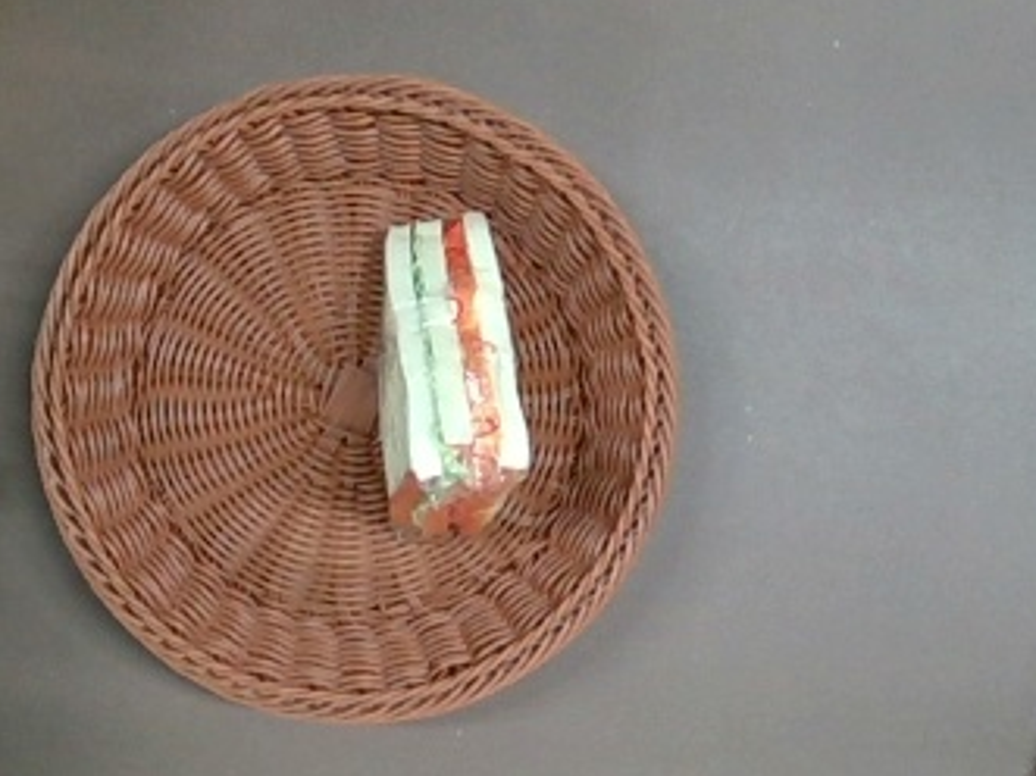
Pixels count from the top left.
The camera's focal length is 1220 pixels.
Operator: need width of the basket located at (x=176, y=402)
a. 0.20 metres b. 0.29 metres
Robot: b
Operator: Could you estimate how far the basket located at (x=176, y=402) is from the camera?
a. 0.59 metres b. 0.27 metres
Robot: a
